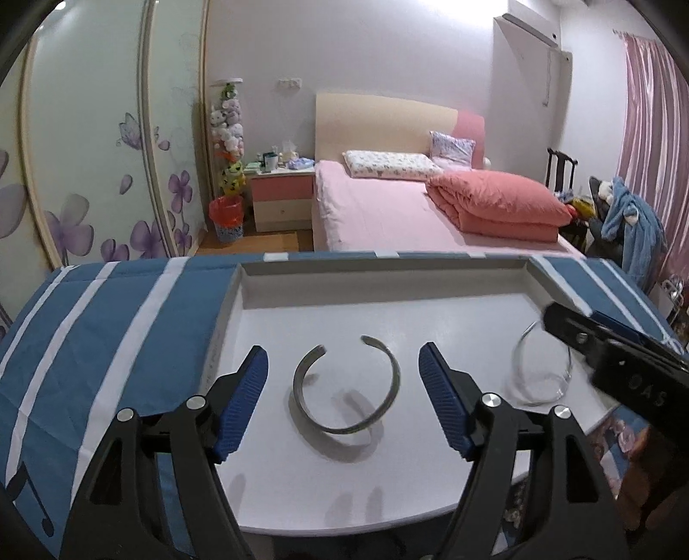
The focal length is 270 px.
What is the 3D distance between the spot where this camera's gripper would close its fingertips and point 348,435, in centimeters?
6.4

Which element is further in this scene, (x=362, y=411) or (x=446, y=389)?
(x=362, y=411)

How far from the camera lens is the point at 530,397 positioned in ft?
0.524

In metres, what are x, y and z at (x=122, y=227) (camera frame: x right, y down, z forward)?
(-1.008, -0.239, 0.881)

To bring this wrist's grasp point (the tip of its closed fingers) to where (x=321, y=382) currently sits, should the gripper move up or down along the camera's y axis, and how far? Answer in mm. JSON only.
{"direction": "down", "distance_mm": 38}

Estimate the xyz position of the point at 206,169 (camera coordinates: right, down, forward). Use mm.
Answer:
(-1114, -897, 1826)

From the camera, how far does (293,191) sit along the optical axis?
178.3 centimetres

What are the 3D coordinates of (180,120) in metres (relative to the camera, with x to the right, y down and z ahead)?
(-1.069, -1.044, 1.264)

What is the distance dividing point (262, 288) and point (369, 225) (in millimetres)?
925

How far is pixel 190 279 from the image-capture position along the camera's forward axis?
0.265m

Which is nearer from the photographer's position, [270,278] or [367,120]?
[270,278]

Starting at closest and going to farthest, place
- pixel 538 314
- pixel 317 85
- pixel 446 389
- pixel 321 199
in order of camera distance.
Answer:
pixel 446 389, pixel 538 314, pixel 321 199, pixel 317 85

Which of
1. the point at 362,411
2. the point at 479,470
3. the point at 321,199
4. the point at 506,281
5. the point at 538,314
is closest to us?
the point at 479,470

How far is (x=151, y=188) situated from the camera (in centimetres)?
109.5

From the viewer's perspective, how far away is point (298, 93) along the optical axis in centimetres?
166.4

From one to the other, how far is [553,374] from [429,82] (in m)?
2.365

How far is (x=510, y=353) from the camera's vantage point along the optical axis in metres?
0.198

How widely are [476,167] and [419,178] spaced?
2.782 ft

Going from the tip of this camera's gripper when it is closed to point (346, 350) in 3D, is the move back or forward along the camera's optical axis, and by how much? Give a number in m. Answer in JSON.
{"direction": "forward", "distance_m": 0.072}

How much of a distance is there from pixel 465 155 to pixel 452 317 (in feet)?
7.187

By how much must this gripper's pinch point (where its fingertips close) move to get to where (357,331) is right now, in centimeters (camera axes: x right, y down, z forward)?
(1.2, 0.8, 8.8)

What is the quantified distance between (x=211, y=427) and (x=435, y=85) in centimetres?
248.3

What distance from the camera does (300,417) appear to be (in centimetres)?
15.4

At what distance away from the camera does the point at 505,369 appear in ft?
0.605

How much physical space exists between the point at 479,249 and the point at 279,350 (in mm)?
1038

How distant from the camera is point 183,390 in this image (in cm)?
15.9
